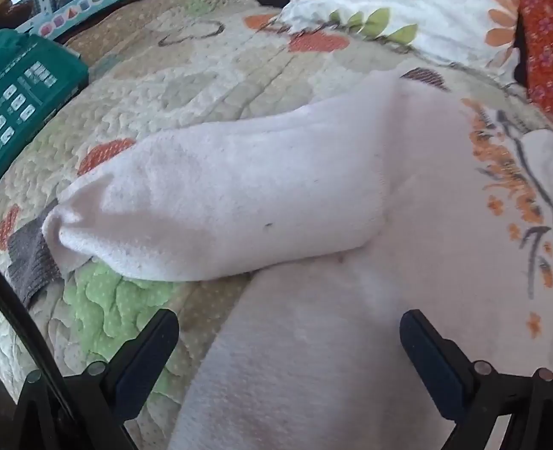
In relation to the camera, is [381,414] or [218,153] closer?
[381,414]

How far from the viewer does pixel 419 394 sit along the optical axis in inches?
3.70

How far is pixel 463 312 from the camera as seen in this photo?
0.11 meters

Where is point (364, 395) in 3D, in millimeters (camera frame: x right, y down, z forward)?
(40, 78, 97)

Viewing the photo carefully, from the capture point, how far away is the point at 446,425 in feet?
0.27

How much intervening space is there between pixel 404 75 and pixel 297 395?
0.34 meters

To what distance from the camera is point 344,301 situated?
0.402ft

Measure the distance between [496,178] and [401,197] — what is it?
0.357 ft

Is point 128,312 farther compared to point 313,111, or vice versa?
point 313,111

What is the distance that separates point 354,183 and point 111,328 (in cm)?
15.5

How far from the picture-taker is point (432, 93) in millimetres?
227

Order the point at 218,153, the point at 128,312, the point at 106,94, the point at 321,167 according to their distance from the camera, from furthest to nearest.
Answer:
the point at 106,94, the point at 218,153, the point at 321,167, the point at 128,312

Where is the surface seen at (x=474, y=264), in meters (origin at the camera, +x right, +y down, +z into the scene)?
(0.123, 0.024, 0.129)

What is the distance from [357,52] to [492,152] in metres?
0.21

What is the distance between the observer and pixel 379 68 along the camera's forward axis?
0.26 meters

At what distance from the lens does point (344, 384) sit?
0.10 metres

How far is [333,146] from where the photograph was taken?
0.15 metres

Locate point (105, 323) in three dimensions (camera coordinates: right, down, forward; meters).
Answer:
(-0.096, 0.053, 0.116)

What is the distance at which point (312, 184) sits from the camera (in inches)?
5.71

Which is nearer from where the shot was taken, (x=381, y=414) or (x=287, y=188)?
(x=381, y=414)

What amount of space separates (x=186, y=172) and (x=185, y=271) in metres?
0.08

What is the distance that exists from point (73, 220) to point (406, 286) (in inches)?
8.08

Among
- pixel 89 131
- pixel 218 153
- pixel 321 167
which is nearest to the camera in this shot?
pixel 321 167
